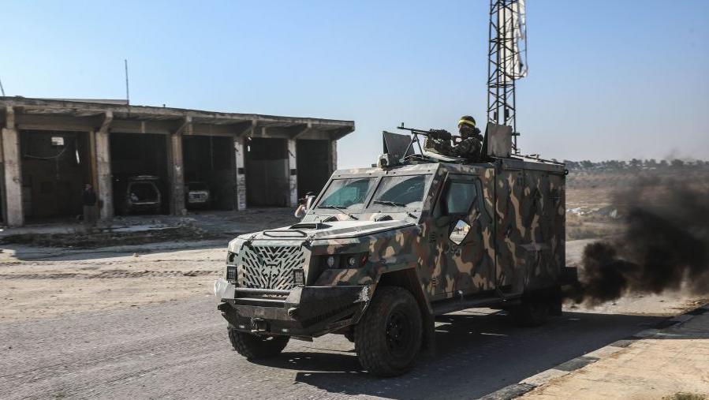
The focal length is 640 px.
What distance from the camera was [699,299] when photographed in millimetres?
11031

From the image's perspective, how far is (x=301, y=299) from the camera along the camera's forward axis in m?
5.68

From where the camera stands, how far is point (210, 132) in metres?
28.6

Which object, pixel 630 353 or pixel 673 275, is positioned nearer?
pixel 630 353

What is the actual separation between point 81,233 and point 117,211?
21.3 feet

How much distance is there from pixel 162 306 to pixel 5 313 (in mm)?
2335

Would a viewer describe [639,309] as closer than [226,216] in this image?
Yes

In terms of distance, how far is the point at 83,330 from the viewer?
331 inches

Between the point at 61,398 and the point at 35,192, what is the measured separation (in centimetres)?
2844

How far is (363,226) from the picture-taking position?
246 inches

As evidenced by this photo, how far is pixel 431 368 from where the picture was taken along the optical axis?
650 centimetres

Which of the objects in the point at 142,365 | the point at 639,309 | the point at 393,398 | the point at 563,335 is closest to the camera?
the point at 393,398

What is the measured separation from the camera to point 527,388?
5.60 metres

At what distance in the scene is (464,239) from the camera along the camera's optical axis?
23.5 ft

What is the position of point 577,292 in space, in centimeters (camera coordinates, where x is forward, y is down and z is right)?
(1035, 150, 363)

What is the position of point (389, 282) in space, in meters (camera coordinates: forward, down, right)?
(6.37, 0.83, 0.35)

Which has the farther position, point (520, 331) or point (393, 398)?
point (520, 331)

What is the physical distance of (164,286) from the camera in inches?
495

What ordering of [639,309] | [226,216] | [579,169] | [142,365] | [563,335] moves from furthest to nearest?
[579,169], [226,216], [639,309], [563,335], [142,365]

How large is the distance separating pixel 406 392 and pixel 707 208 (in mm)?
8751

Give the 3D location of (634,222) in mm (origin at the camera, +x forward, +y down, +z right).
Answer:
(11484, 399, 5056)

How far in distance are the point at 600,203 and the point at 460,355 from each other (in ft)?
95.4

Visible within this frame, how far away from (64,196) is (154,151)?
486 cm
